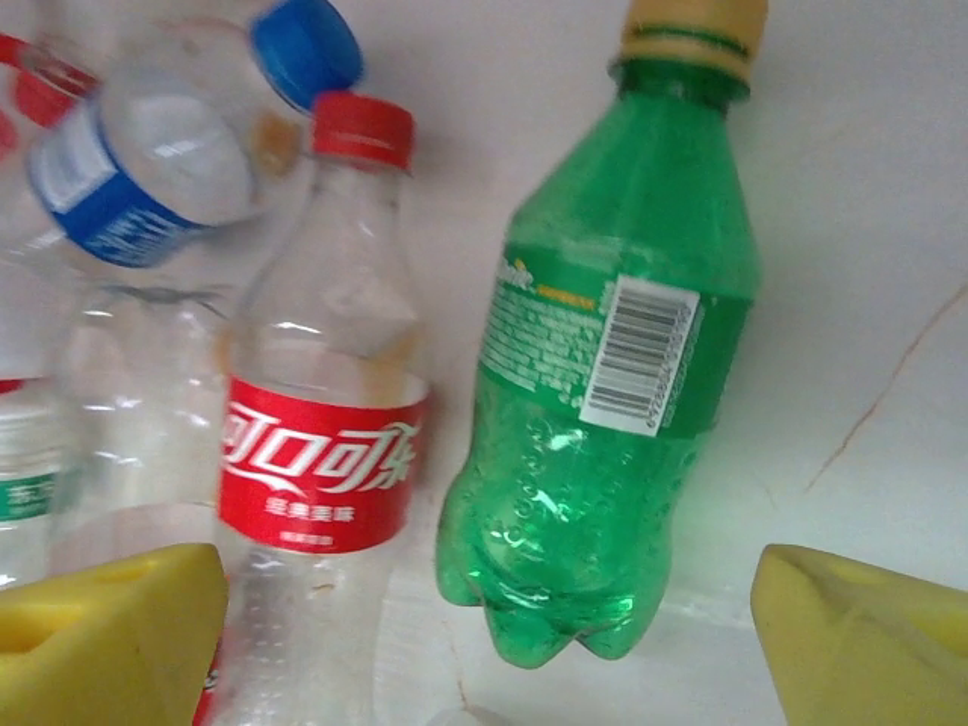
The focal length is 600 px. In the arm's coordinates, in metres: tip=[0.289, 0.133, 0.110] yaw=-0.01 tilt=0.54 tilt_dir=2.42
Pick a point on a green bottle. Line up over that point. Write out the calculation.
Green bottle: pixel (607, 409)
Where the gripper would land: (566, 493)
Gap right in the image: about 0.010 m
Gap up in the image: about 0.020 m
Image right, in the arm's axes = (cos(yaw), sin(yaw)) = (cos(-0.01), sin(-0.01)) = (1.000, -0.010)
Image up, in the arm's axes = (-sin(yaw), cos(yaw)) = (0.010, 1.000)
Move = gap right * image right + gap up * image up = 0.010 * (1.000, -0.010) + 0.020 * (0.010, 1.000) = (0.010, 0.020) m
Target = tip + move = (0.289, 0.133) + (0.010, 0.020) = (0.299, 0.153) m
Distance to move = sqrt(0.010^2 + 0.020^2) = 0.022 m
Lined up to begin with (within 0.02 m)? 0.022 >= 0.02, so no
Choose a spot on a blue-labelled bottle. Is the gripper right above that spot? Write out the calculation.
Blue-labelled bottle: pixel (135, 182)
Where the gripper would land: (566, 493)
Gap right in the image: about -0.143 m
Gap up in the image: about 0.078 m
Image right, in the arm's axes = (cos(yaw), sin(yaw)) = (cos(-0.01), sin(-0.01)) = (1.000, -0.010)
Image up, in the arm's axes = (-sin(yaw), cos(yaw)) = (0.010, 1.000)
Move = gap right * image right + gap up * image up = -0.143 * (1.000, -0.010) + 0.078 * (0.010, 1.000) = (-0.142, 0.079) m
Target = tip + move = (0.289, 0.133) + (-0.142, 0.079) = (0.147, 0.212) m
Distance to move = sqrt((-0.142)^2 + 0.079^2) = 0.162 m
Lined up (within 0.02 m)? 0.162 >= 0.02, so no
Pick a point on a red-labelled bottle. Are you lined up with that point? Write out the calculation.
Red-labelled bottle: pixel (322, 454)
Where the gripper would land: (566, 493)
Gap right in the image: about -0.070 m
Gap up in the image: about -0.001 m
Image right, in the arm's axes = (cos(yaw), sin(yaw)) = (cos(-0.01), sin(-0.01)) = (1.000, -0.010)
Image up, in the arm's axes = (-sin(yaw), cos(yaw)) = (0.010, 1.000)
Move = gap right * image right + gap up * image up = -0.070 * (1.000, -0.010) + (-0.001) * (0.010, 1.000) = (-0.070, 0.000) m
Target = tip + move = (0.289, 0.133) + (-0.070, 0.000) = (0.219, 0.133) m
Distance to move = sqrt((-0.070)^2 + 0.000^2) = 0.070 m
Lined up (within 0.02 m)? 0.070 >= 0.02, so no
